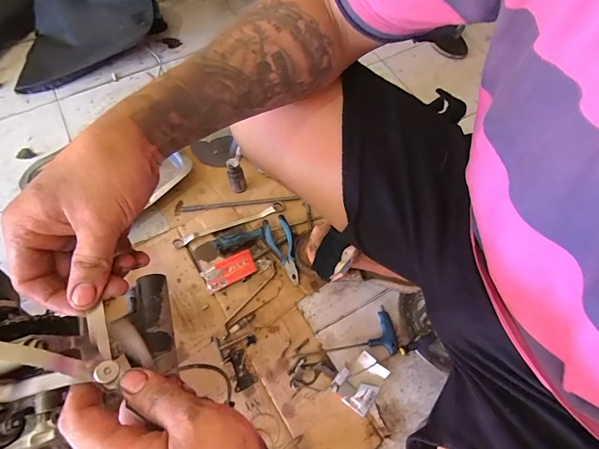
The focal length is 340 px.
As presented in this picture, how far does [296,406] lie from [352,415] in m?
0.106

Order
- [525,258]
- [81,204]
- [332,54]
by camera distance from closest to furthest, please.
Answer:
[81,204] < [525,258] < [332,54]

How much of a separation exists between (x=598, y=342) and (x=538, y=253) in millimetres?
67

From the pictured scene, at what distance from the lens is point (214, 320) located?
699 millimetres

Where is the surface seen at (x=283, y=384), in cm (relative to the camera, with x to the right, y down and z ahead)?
(-3.1, 30.7, 65.0)

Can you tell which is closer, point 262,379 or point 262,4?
point 262,4

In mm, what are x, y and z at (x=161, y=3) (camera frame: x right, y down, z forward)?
(-498, -802, 1230)

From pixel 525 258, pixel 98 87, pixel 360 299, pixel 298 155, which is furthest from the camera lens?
pixel 98 87

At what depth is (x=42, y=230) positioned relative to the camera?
21.2 cm

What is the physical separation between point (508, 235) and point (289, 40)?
24.3 cm

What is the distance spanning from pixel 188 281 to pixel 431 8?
2.141 feet

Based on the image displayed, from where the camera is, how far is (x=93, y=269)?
0.219 meters

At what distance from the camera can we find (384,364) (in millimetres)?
660

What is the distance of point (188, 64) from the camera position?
26.5cm

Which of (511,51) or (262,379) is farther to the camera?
(262,379)

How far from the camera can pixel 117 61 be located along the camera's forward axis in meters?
1.045

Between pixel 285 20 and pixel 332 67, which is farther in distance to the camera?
pixel 332 67

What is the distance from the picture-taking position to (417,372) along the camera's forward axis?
66.8cm

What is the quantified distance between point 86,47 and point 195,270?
2.685 feet

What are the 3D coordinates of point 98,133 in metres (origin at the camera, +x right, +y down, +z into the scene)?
(-0.128, -0.058, 0.215)

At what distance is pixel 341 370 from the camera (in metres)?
0.646

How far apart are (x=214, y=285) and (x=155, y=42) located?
0.850 metres

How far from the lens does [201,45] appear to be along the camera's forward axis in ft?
3.825
